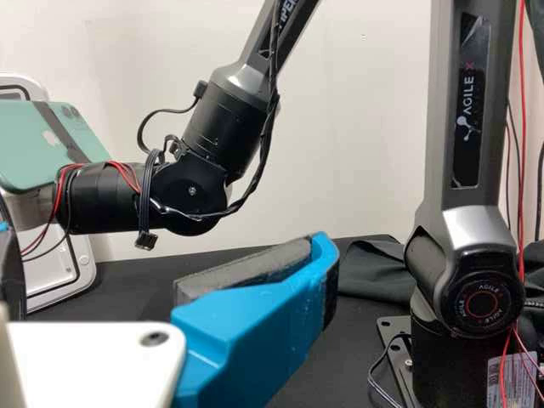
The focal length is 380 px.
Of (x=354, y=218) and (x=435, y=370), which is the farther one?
(x=354, y=218)

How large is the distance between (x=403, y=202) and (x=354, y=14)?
1.177 ft

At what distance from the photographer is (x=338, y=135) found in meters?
0.722

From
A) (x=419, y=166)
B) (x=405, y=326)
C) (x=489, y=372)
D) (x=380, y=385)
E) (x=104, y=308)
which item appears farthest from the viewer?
(x=419, y=166)

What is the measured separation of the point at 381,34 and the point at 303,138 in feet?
0.734

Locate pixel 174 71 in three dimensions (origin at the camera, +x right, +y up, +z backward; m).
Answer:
(-0.172, 0.241, -0.695)

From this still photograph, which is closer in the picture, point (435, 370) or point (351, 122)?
point (435, 370)

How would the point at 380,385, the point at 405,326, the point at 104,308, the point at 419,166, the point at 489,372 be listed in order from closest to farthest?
the point at 489,372, the point at 380,385, the point at 405,326, the point at 104,308, the point at 419,166

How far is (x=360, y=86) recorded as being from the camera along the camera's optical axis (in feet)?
2.294

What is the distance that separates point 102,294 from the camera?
2.157 feet

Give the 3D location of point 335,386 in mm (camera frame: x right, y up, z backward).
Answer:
(66, -184, -389)

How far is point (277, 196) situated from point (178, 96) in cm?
26.5

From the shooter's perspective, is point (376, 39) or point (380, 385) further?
point (376, 39)

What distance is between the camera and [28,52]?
0.683 metres

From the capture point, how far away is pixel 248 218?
0.768 meters

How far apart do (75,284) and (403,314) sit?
534mm

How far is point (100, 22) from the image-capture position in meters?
0.670

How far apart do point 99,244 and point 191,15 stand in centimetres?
47.5

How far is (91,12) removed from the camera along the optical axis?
2.184 feet

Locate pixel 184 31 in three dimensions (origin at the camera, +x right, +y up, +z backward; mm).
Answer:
(-151, 304, -675)

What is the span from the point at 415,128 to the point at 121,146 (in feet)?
1.830

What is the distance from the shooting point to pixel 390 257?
25.49 inches

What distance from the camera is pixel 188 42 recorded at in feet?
2.231
